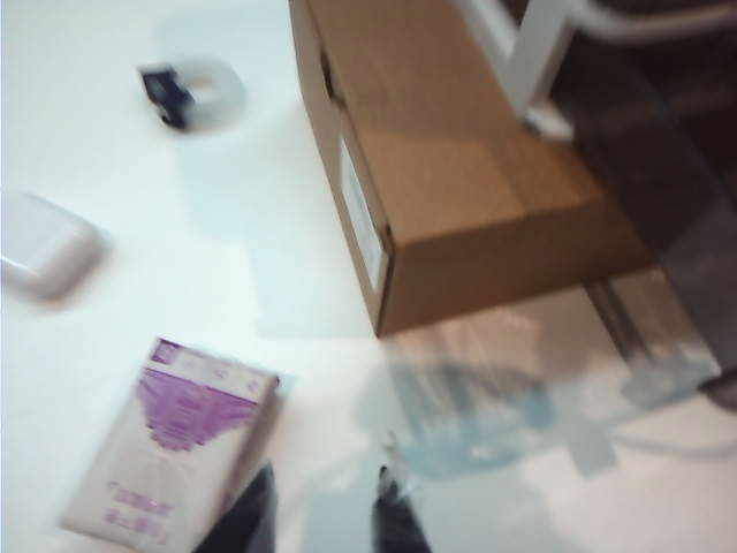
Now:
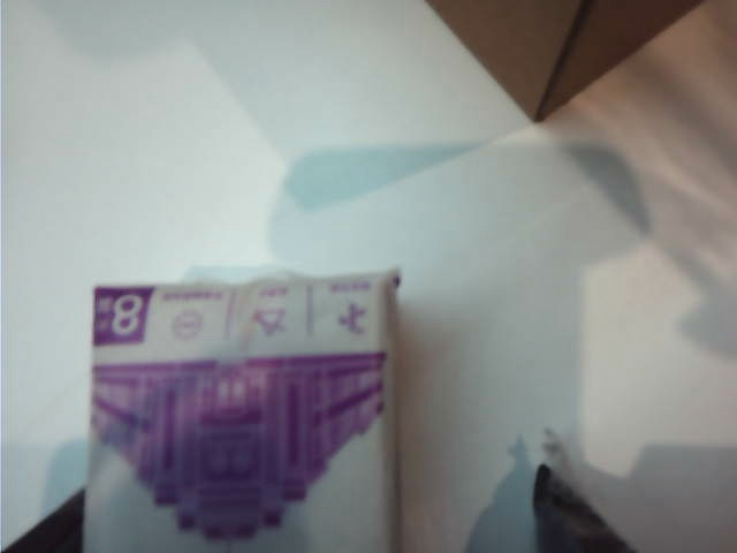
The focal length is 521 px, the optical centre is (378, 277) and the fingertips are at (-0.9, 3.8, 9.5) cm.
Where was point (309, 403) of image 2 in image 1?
[220, 410]
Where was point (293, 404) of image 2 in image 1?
[214, 408]
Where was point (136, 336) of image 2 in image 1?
[168, 362]
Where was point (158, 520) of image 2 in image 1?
[144, 432]
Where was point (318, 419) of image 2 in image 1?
[221, 417]
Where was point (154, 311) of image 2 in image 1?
[179, 355]
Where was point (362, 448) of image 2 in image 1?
[231, 435]
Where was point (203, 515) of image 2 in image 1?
[162, 437]
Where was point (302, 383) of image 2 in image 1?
[222, 402]
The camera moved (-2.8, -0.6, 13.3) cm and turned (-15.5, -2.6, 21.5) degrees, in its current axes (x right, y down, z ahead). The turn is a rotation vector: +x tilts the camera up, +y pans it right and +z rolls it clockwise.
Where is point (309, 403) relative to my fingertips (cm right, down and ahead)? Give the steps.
Same point in image 1: (220, 410)
Lens distortion: small
With the camera's turn undone = (220, 410) rotated by (15.5, 2.6, -21.5) degrees = (282, 310)
Parallax in y = 310 - 403 = -93 px
Pixels from centre = 310 - 277 = 33 px
Depth = (focal length × move down - pixels from centre × move ahead) / parallax = (521 × (-0.6) - 33 × 13.3) / (-93) = (-312.6 - 438.9) / (-93) = -751.5 / (-93) = 8.1 cm
Right of the camera = (x - centre x) × depth / focal length = (309 - 378) × 8.1 / 521 = -1.1 cm
Down from the camera = (y - centre y) × depth / focal length = (403 - 277) × 8.1 / 521 = 2.0 cm
Offset = (right, down, depth) - fingertips = (-1.1, 2.0, 8.1) - (-0.9, 3.8, 9.5) = (-0.2, -1.8, -1.4) cm
Between the fingers? no
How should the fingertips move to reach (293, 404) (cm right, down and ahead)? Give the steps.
Same point in image 1: (214, 408)
Lens distortion: small
With the camera's turn undone = (214, 408) rotated by (15.5, 2.6, -21.5) degrees = (276, 310)
Parallax in y = 310 - 404 = -94 px
Pixels from centre = 310 - 277 = 33 px
Depth = (focal length × move down - pixels from centre × move ahead) / parallax = (521 × (-0.6) - 33 × 13.3) / (-94) = (-312.6 - 438.9) / (-94) = -751.5 / (-94) = 8.0 cm
Right of the camera = (x - centre x) × depth / focal length = (293 - 378) × 8.0 / 521 = -1.3 cm
Down from the camera = (y - centre y) × depth / focal length = (404 - 277) × 8.0 / 521 = 2.0 cm
Offset = (right, down, depth) - fingertips = (-1.3, 2.0, 8.0) - (-0.9, 3.8, 9.5) = (-0.4, -1.8, -1.5) cm
Between the fingers? no
